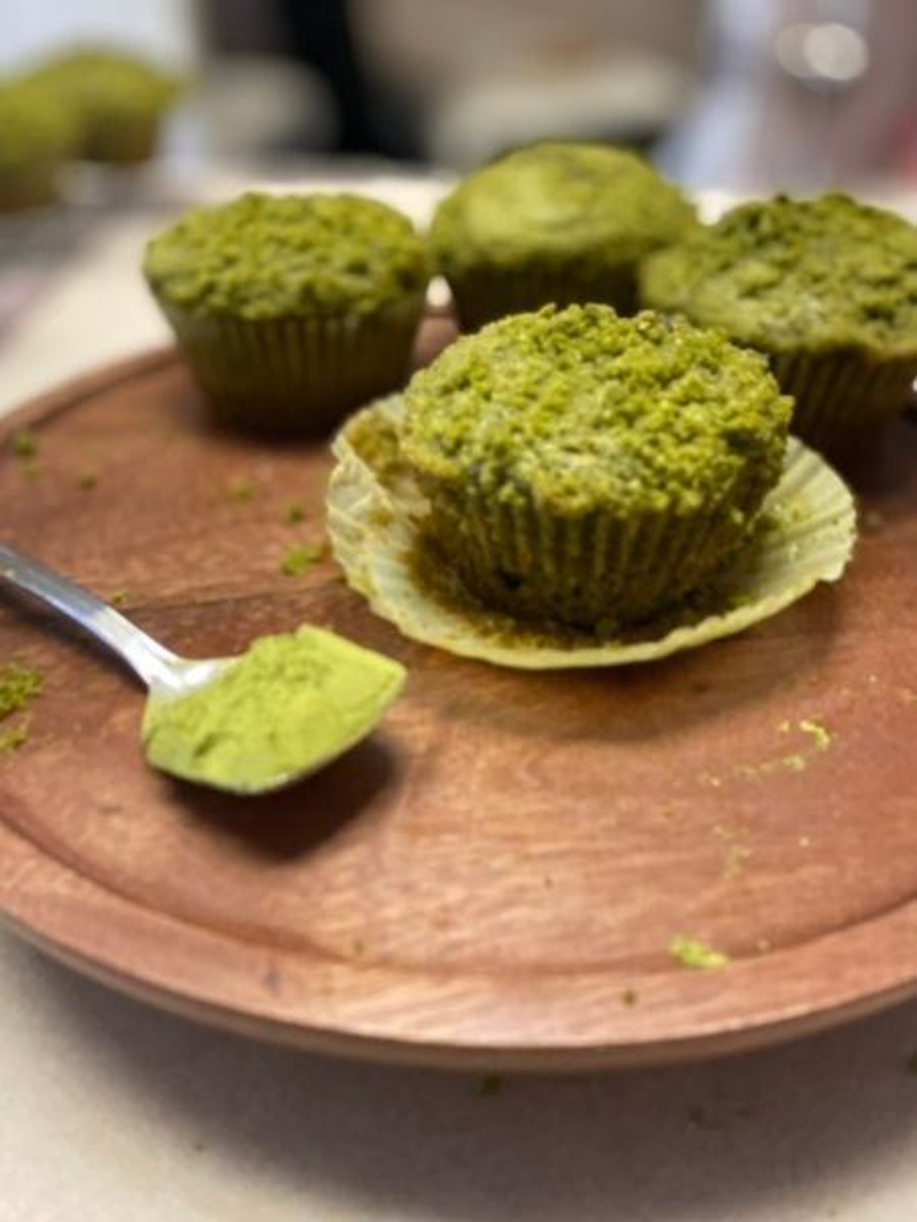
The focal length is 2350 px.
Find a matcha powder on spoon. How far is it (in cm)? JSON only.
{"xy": [272, 711], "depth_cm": 39.8}
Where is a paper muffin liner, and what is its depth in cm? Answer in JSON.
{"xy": [508, 640], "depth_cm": 43.9}
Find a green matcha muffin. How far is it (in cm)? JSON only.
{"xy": [591, 459], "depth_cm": 42.1}
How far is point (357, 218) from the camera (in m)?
0.53
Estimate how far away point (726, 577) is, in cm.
45.8
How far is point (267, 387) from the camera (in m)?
0.52
